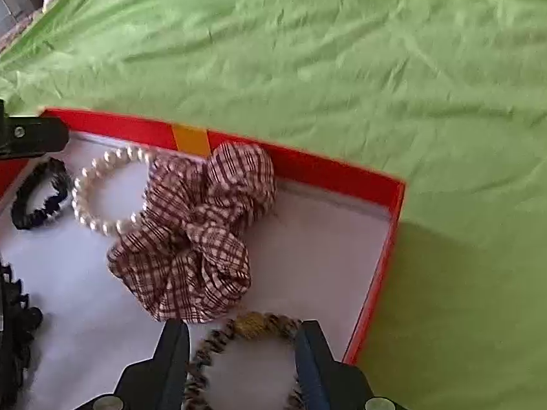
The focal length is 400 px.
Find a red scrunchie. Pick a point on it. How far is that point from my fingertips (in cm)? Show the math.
Where the fingertips would meet: at (243, 336), depth ~ 12.9 cm
Red scrunchie: at (183, 261), depth ~ 17.8 cm
Ahead = object depth - fingertip depth = 17.8 - 12.9 = 4.9 cm
Right of the fingertips ~ -2.6 cm
Down from the fingertips ~ -2.1 cm
Distance = sqrt(ahead**2 + right**2 + down**2) = sqrt(4.9**2 + (-2.6)**2 + (-2.1)**2) = 5.9 cm
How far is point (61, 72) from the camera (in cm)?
34.8
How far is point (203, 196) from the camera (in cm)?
19.1
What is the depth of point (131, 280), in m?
0.18
